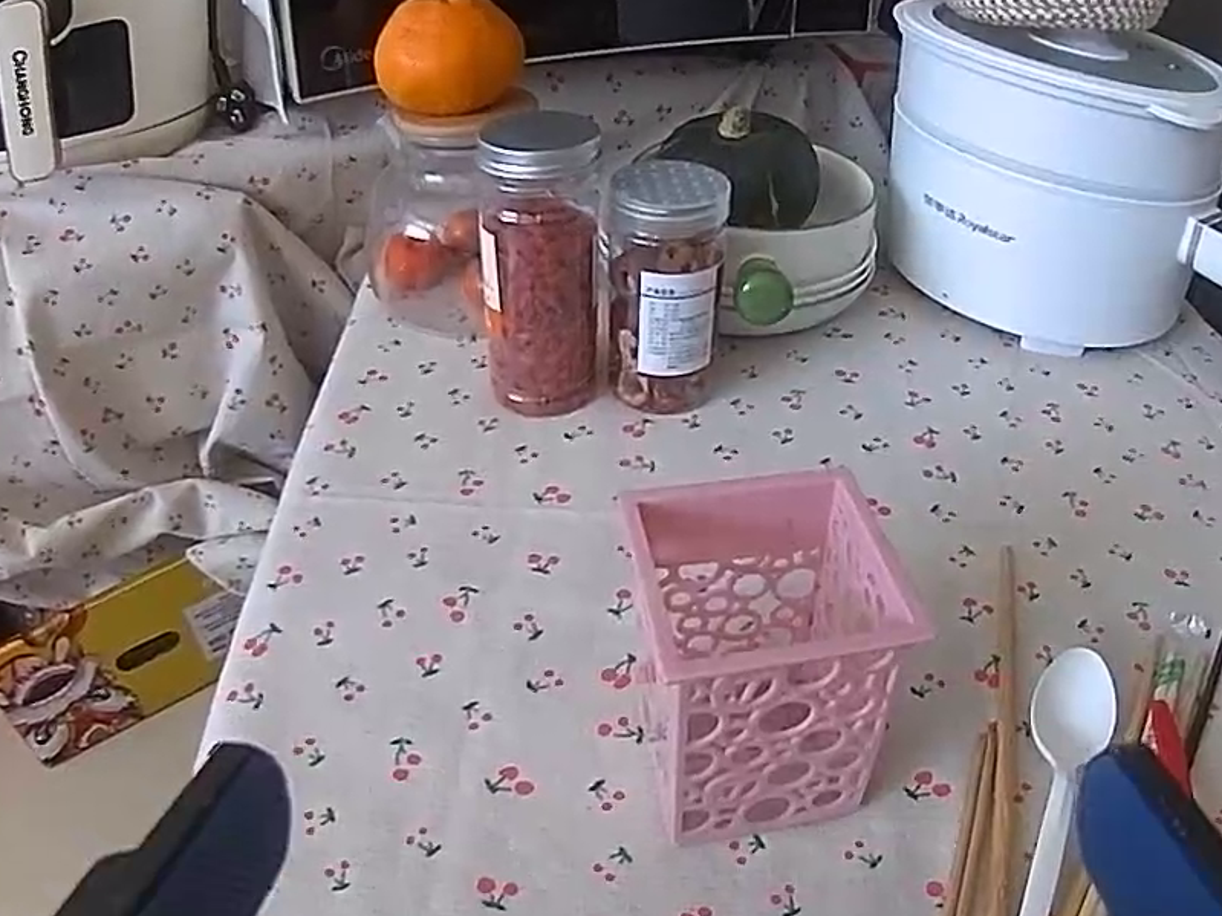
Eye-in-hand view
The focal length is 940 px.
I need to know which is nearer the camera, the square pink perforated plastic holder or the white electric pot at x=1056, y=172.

the square pink perforated plastic holder

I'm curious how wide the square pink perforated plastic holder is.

77mm

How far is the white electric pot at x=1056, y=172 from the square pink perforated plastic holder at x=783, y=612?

305mm

